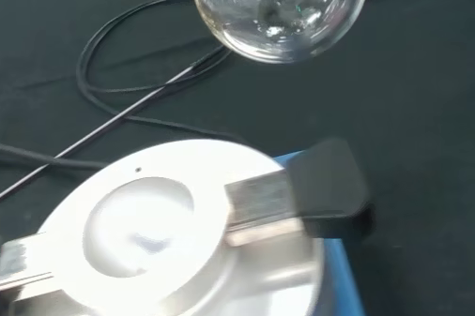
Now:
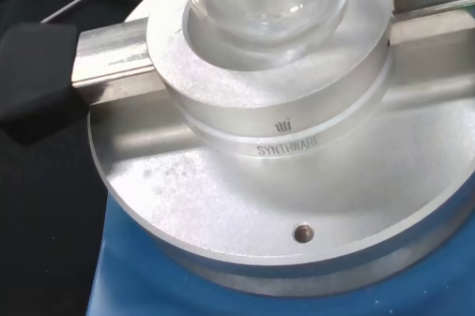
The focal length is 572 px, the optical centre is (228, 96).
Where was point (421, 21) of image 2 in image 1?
[251, 230]
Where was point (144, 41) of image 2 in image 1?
[50, 250]
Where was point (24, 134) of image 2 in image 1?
out of view
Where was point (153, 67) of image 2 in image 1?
[53, 274]
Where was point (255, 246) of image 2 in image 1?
out of view
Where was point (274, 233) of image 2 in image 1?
out of view
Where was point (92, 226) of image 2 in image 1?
out of view
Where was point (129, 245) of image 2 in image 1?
out of view
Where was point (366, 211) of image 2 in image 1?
out of view
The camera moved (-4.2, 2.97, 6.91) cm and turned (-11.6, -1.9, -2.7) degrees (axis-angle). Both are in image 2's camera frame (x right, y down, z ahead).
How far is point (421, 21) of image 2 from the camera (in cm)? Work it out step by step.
In image 1: (251, 230)
Lens distortion: small
Corrected for the turn = (251, 230) rotated by (11.6, 1.9, 2.7) degrees = (266, 113)
Parallax in x = 266 − 421 = -155 px
Pixels from centre = 266 − 228 = 38 px
Depth = (focal length × move right − pixels from centre × move ahead) ÷ parallax = (572 × (-4.2) − 38 × 6.91) ÷ (-155) = (-2402.4 − 262.58) ÷ (-155) = -2664.98 ÷ (-155) = 17.2 cm
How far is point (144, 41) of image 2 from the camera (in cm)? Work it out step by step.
In image 1: (50, 250)
Lens distortion: small
Corrected for the turn = (50, 250) rotated by (11.6, 1.9, 2.7) degrees = (72, 122)
Parallax in y = 122 − 41 = 81 px
Pixels from centre = 122 − 96 = 26 px
Depth = (focal length × move down − pixels from centre × move ahead) ÷ parallax = (572 × 2.97 − 26 × 6.91) ÷ 81 = (1698.84 − 179.66) ÷ 81 = 1519.18 ÷ 81 = 18.8 cm
